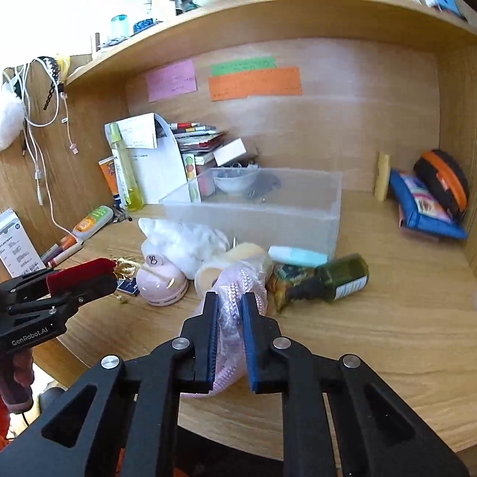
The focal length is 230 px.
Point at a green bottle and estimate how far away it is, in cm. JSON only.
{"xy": [334, 280], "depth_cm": 20.7}
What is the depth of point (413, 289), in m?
0.207
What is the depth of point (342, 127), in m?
0.384
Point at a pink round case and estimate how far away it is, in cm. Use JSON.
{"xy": [161, 282], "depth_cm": 24.3}
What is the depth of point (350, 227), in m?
0.336
